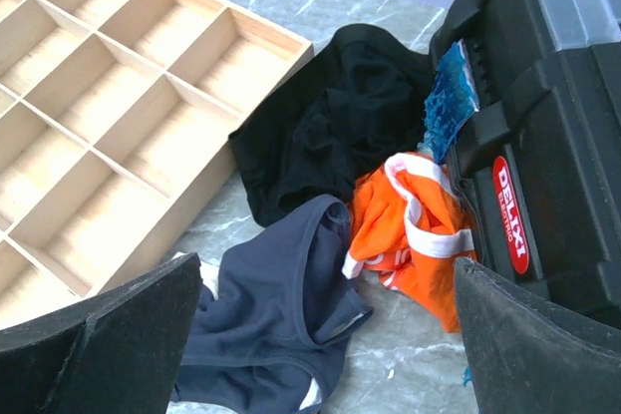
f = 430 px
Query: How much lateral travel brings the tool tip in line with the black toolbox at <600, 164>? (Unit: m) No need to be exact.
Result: 0.14 m to the right
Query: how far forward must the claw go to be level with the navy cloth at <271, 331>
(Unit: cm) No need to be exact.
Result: 7 cm
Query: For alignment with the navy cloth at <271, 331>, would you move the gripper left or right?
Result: Left
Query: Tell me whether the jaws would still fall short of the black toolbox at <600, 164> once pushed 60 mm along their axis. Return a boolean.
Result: True
